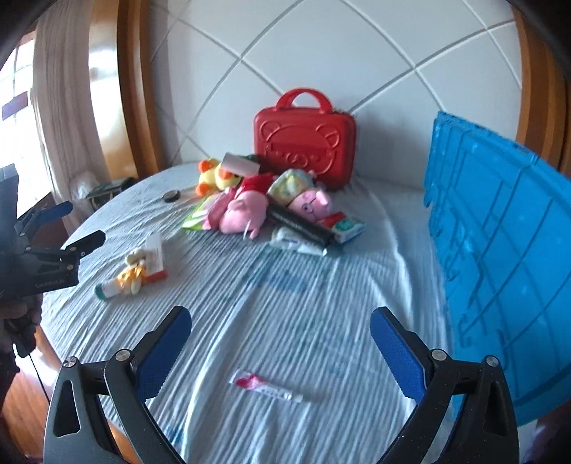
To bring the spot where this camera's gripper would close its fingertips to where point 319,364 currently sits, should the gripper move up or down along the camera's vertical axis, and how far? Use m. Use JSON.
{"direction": "down", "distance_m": 0.130}

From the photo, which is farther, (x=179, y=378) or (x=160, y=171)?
(x=160, y=171)

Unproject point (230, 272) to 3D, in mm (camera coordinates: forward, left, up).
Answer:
(403, 95, -54)

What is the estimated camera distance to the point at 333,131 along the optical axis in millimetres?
507

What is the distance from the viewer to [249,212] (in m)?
0.44

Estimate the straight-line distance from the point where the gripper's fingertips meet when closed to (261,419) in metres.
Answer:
0.20

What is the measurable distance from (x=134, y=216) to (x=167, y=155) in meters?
0.53

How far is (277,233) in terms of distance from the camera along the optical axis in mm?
453

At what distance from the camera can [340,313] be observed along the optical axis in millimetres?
330

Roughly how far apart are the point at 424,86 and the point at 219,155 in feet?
2.79

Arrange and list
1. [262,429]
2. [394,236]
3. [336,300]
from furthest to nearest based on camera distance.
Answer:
1. [394,236]
2. [336,300]
3. [262,429]

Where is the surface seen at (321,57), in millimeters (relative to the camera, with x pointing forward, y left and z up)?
(516, -133, 606)

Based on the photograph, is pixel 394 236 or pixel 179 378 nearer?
pixel 179 378

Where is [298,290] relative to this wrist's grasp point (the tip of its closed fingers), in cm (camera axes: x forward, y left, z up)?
(24.1, -2.9, -4.3)

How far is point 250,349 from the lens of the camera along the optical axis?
0.946ft

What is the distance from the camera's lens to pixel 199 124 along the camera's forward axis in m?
0.80

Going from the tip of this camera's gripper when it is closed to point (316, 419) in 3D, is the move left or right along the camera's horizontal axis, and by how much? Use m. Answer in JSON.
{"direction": "right", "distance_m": 0.043}

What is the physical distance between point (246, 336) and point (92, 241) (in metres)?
0.24

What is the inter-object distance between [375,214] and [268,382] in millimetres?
471

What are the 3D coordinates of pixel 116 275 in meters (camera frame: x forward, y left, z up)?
(0.389, 0.368, -0.070)

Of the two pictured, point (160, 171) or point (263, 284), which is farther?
point (160, 171)

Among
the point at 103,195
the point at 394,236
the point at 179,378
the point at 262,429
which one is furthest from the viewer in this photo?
the point at 103,195

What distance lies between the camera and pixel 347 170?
57.9cm

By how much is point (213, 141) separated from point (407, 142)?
0.76 meters

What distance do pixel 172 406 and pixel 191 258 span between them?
296 millimetres

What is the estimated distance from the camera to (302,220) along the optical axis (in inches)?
17.20

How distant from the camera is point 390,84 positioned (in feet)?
1.65
